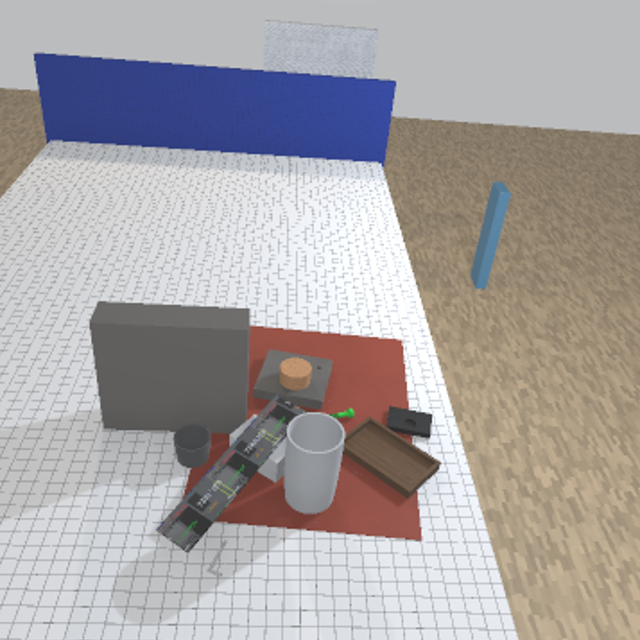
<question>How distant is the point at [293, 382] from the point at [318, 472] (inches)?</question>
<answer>10</answer>
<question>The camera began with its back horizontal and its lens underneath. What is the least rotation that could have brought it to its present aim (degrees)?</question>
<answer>55</answer>
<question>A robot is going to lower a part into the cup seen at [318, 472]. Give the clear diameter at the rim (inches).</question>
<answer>3</answer>
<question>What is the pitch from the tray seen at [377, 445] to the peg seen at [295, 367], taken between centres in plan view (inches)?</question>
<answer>8</answer>
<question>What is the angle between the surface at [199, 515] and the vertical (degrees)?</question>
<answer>76</answer>
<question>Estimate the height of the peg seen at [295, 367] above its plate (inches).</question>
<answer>1</answer>
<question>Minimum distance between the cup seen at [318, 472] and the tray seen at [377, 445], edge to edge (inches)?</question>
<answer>2</answer>
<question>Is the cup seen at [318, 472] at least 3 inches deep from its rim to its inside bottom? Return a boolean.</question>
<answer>true</answer>
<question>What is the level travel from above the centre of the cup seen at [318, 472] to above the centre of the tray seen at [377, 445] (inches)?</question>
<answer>6</answer>
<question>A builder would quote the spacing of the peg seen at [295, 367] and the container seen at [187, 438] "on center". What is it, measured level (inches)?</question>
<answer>9</answer>
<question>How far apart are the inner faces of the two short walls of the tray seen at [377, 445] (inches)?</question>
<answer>5</answer>
